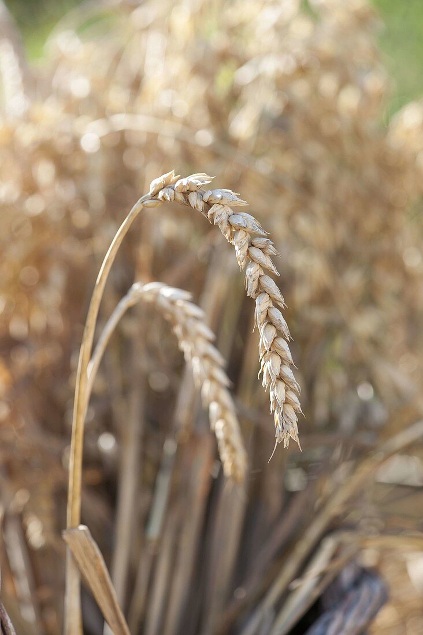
From where the picture was taken, the wheat spike at (255,286) is about 300 mm away.
